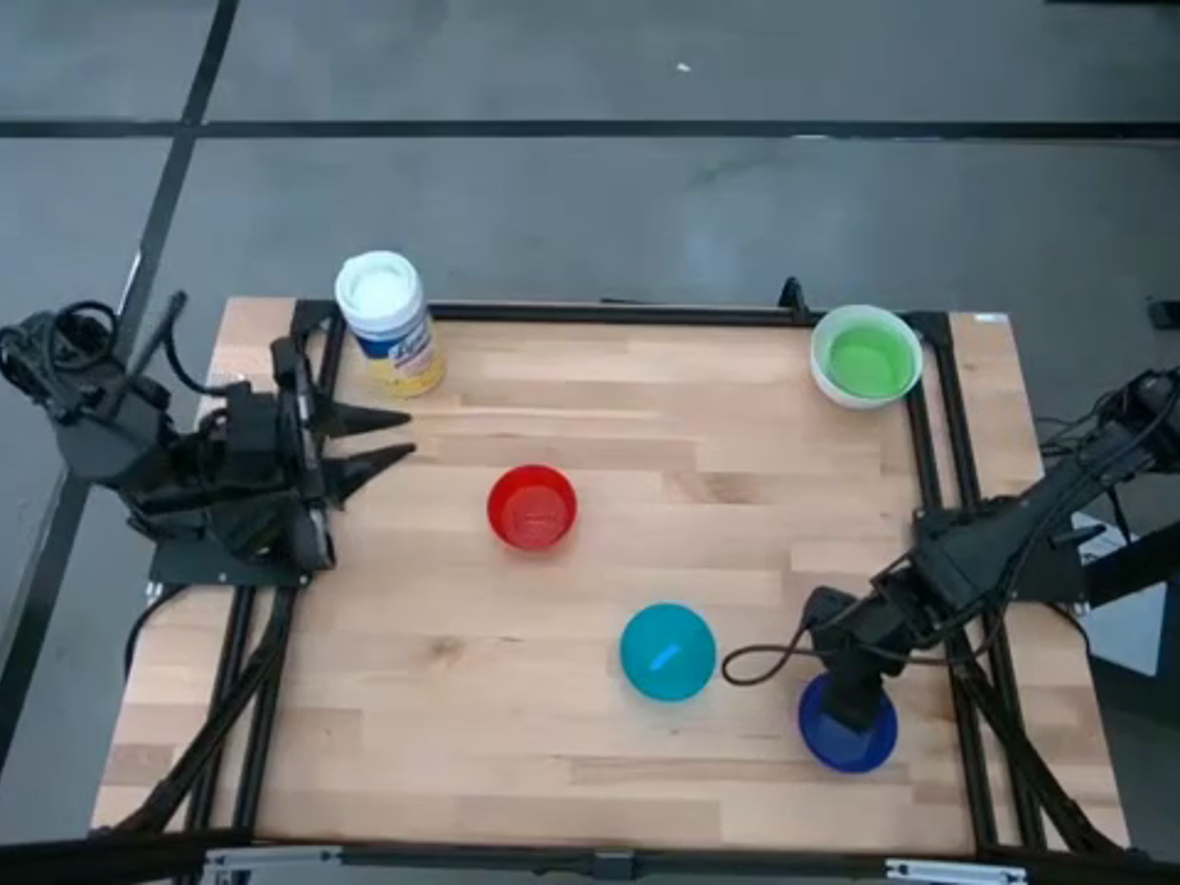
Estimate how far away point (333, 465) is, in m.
0.586
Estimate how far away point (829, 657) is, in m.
0.757
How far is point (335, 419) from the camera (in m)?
0.602
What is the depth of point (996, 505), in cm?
89.9
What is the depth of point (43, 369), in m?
0.646
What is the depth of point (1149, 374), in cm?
71.6
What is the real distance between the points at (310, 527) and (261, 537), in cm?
41.1
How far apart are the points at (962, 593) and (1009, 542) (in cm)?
6.2
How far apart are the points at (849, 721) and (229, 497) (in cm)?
62.2
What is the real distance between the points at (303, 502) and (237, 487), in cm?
5.2
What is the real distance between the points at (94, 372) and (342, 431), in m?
0.197
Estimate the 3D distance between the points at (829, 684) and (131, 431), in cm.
67.5
